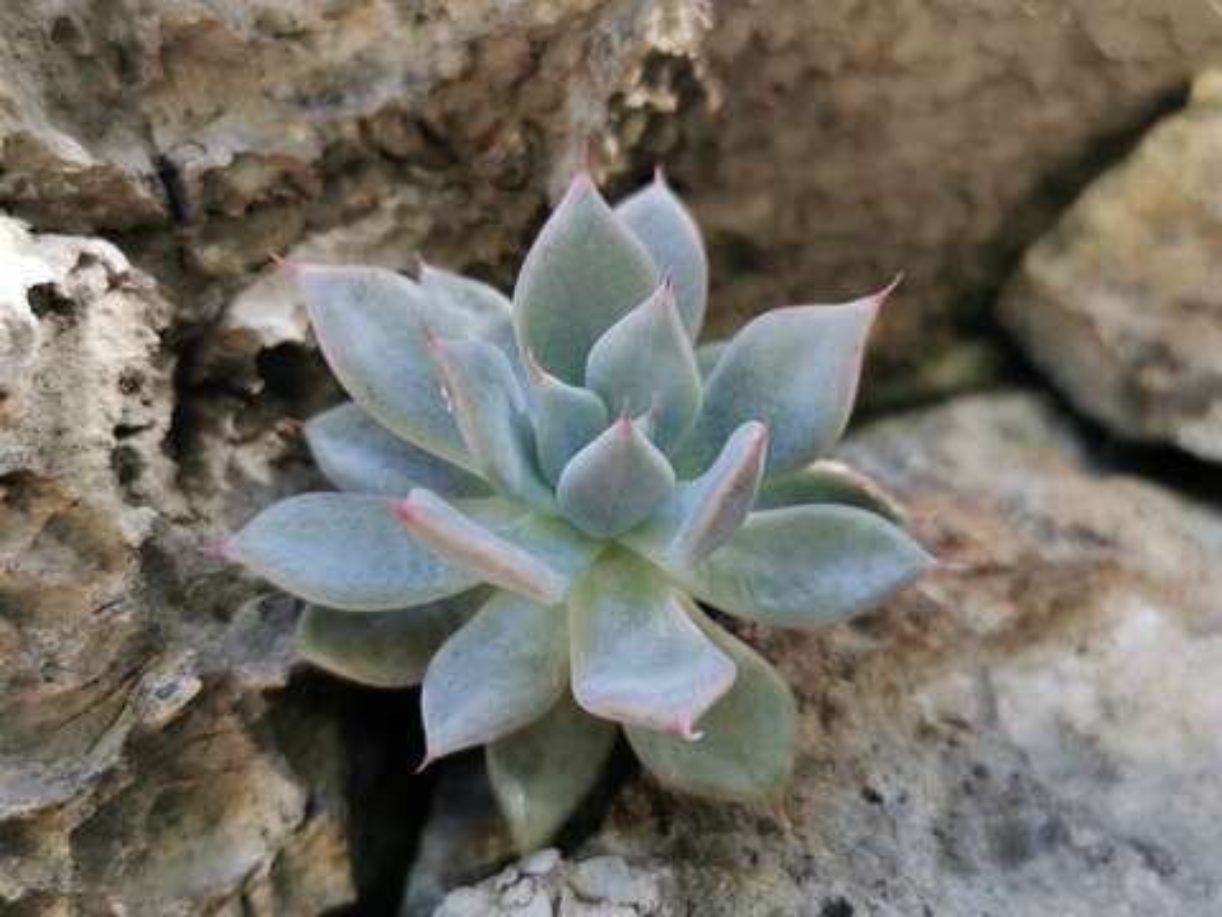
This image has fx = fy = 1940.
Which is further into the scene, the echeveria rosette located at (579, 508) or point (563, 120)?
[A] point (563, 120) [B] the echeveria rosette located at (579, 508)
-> A
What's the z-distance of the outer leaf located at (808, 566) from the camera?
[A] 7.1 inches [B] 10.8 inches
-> B
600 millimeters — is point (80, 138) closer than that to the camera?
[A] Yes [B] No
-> A
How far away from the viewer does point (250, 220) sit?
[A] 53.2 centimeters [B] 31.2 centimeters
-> B
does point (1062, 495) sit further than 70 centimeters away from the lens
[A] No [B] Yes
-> A
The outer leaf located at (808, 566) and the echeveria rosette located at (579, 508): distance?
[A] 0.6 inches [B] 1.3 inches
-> B
